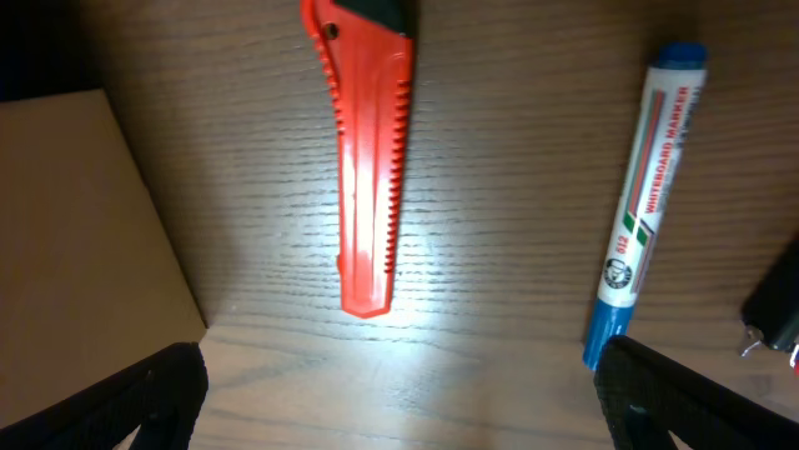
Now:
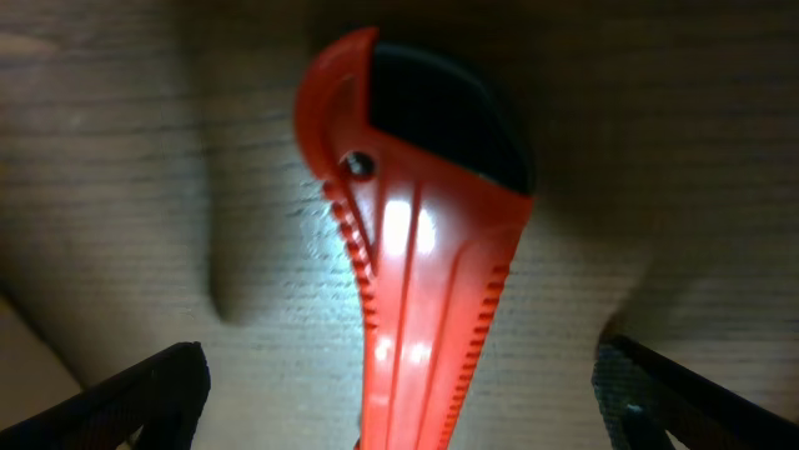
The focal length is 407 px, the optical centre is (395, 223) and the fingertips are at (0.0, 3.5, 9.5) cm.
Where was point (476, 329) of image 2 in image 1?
[396, 129]
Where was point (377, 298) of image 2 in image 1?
[343, 111]
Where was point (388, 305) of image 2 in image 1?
[348, 115]
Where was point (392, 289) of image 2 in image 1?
[349, 104]
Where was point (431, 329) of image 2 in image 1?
[371, 129]
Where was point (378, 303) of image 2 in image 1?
[343, 114]
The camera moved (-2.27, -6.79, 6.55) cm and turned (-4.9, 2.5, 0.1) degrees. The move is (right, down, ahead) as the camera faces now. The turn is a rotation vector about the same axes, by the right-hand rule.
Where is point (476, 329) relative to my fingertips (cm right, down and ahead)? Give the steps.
In image 1: (396, 129)
Lens distortion: small
With the camera's turn undone = (396, 129) rotated by (4.9, -2.5, -0.1) degrees = (378, 91)
Disparity in y = 91 − 329 = -238 px
Pixels from centre = 91 − 223 = -132 px
Depth = (focal length × move down − pixels from centre × move ahead) / disparity = (407 × (-6.79) − (-132) × 6.55) / (-238) = (-2763.53 − (-864.6)) / (-238) = -1898.93 / (-238) = 8.0 cm
Right of the camera = (x − centre x) × depth / focal length = (476 − 395) × 8.0 / 407 = 1.6 cm
Down from the camera = (y − centre y) × depth / focal length = (329 − 223) × 8.0 / 407 = 2.1 cm
Offset = (right, down, depth) − fingertips = (1.6, 2.1, 8.0) − (0.0, 3.5, 9.5) = (1.6, -1.4, -1.5) cm
Would the fingertips close on that exact spot? no
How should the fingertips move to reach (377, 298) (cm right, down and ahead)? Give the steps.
In image 1: (343, 111)
Lens distortion: small
With the camera's turn undone = (343, 111) rotated by (4.9, -2.5, -0.1) degrees = (323, 72)
Disparity in y = 72 − 298 = -226 px
Pixels from centre = 72 − 223 = -151 px
Depth = (focal length × move down − pixels from centre × move ahead) / disparity = (407 × (-6.79) − (-151) × 6.55) / (-226) = (-2763.53 − (-989.05)) / (-226) = -1774.48 / (-226) = 7.9 cm
Right of the camera = (x − centre x) × depth / focal length = (377 − 395) × 7.9 / 407 = -0.3 cm
Down from the camera = (y − centre y) × depth / focal length = (298 − 223) × 7.9 / 407 = 1.5 cm
Offset = (right, down, depth) − fingertips = (-0.3, 1.5, 7.9) − (0.0, 3.5, 9.5) = (-0.3, -2.0, -1.6) cm
Would the fingertips close on that exact spot? no
